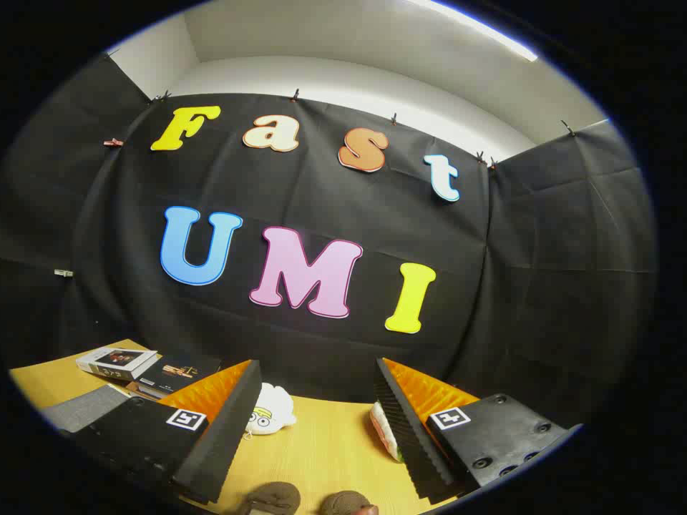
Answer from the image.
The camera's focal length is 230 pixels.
**Question:** Tell me the distance between the surface at <275, 384> and the surface at <310, 108>. [centimeters]
**Answer:** approximately 136.8cm

**Question:** Give me the depth of the surface at <302, 171>. [centimeters]
**Answer:** approximately 84.4cm

**Question:** From the camera's point of view, is the surface at <230, 310> more than 100cm away?
**Answer:** nope

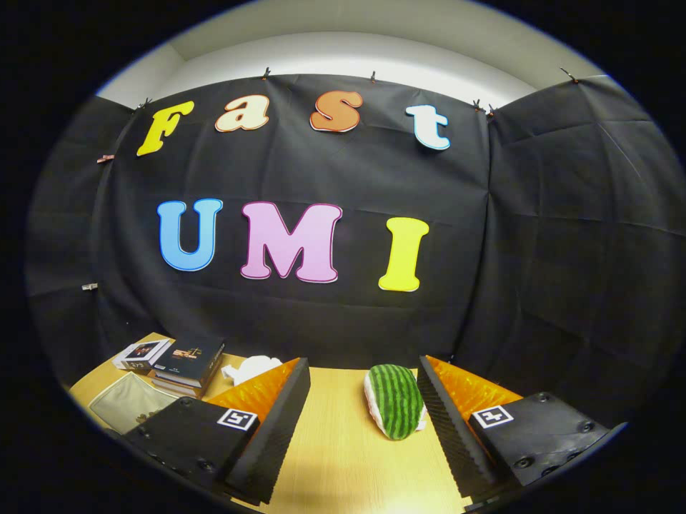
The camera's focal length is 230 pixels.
**Question:** Tell me the distance between the surface at <204, 133> and the stacked books at <189, 363>. [centimeters]
**Answer:** approximately 96.7cm

**Question:** Give me the depth of the surface at <223, 325>. [centimeters]
**Answer:** approximately 82.9cm

**Question:** From the camera's point of view, is the surface at <542, 180> more than 25cm away?
**Answer:** yep

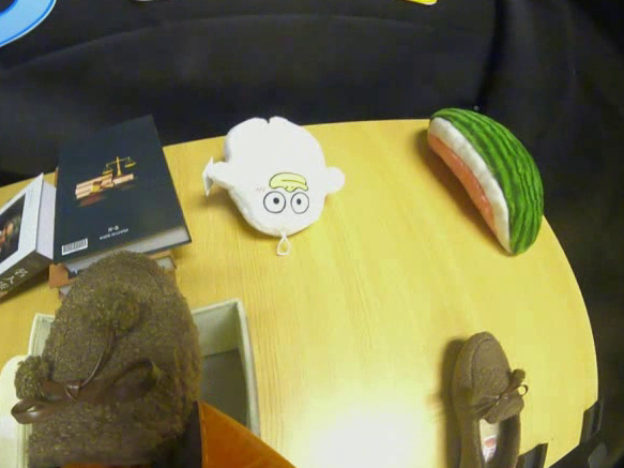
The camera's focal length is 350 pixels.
**Question:** Tell me the distance between the dark book at <118, 186> and the box lid at <6, 422>. [centimeters]
**Answer:** approximately 40.8cm

**Question:** Give me the depth of the dark book at <118, 186>. [centimeters]
**Answer:** approximately 39.7cm

**Question:** From the camera's point of view, is the white plush toy at <275, 179> more than 28cm away?
**Answer:** yep

